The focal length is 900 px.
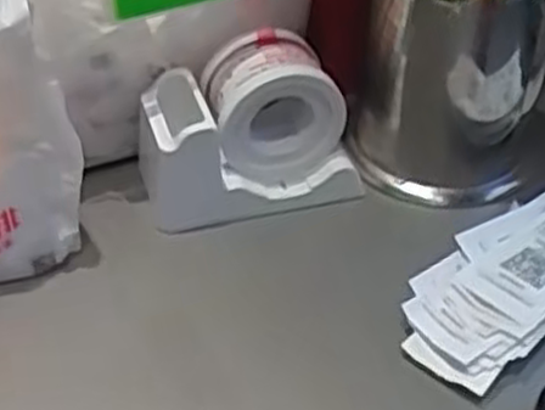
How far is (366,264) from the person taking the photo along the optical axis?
0.65m

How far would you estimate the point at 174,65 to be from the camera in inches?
25.25

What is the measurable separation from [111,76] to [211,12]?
0.09m

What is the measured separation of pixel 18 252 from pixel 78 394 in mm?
128

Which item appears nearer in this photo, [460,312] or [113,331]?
[460,312]

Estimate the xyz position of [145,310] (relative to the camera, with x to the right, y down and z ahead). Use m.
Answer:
(-0.092, 0.076, 0.651)

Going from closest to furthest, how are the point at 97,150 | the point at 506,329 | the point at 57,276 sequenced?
the point at 506,329 < the point at 57,276 < the point at 97,150

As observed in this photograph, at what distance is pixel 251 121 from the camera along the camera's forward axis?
632mm

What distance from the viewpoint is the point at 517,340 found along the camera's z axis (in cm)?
54.7

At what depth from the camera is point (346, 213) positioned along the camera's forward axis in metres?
0.65

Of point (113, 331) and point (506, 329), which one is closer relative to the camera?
point (506, 329)

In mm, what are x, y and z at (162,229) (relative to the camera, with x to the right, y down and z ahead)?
(-79, 17, 639)

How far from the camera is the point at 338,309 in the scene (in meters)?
0.66

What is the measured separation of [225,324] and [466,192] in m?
0.20

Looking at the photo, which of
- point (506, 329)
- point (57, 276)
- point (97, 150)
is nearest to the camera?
point (506, 329)

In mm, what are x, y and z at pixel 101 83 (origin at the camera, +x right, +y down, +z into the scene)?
(-122, -87, 632)

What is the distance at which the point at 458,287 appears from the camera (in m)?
0.58

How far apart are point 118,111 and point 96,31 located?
7.7 centimetres

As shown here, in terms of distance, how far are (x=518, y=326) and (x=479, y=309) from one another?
29 millimetres

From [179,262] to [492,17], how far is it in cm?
27.1

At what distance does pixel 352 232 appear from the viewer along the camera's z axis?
25.48 inches

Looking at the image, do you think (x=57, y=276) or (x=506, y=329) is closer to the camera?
(x=506, y=329)

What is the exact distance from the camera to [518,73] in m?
0.65
